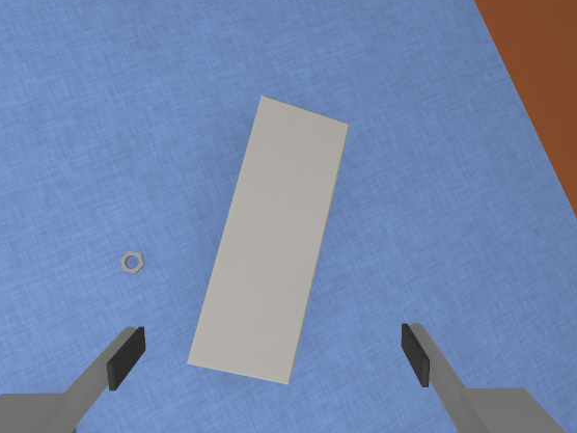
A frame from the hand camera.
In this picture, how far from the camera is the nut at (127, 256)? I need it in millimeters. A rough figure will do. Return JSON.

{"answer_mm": 263}

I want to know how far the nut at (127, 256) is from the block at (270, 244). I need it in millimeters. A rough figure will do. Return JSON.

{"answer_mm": 92}

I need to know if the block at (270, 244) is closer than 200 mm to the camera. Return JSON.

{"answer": false}

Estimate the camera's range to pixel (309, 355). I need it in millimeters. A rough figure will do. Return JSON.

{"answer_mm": 284}

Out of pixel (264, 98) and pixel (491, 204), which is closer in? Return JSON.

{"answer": "pixel (264, 98)"}

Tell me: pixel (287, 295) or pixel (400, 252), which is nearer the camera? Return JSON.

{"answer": "pixel (287, 295)"}

